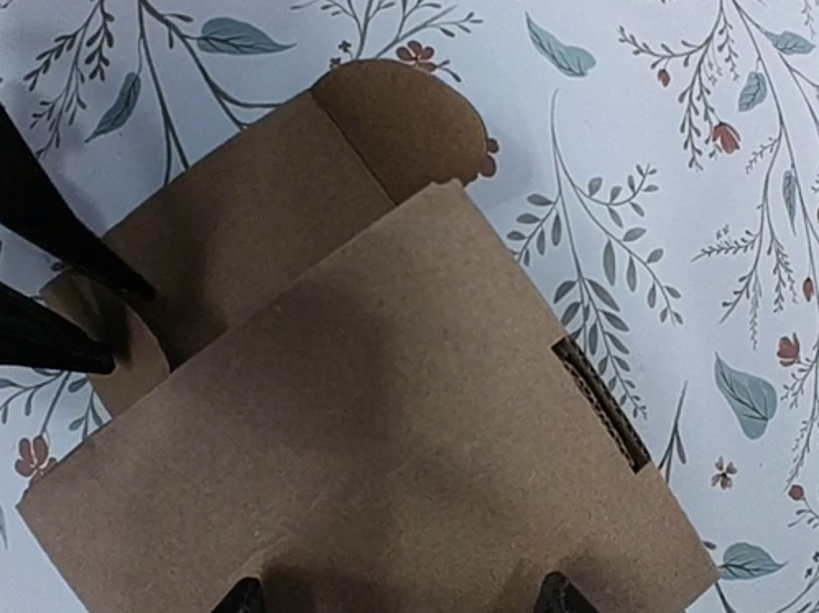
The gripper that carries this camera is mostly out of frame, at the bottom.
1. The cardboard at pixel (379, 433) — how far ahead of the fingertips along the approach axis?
about 1.6cm
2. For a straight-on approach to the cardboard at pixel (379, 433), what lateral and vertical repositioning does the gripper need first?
left: 0.4cm, up: 2.8cm
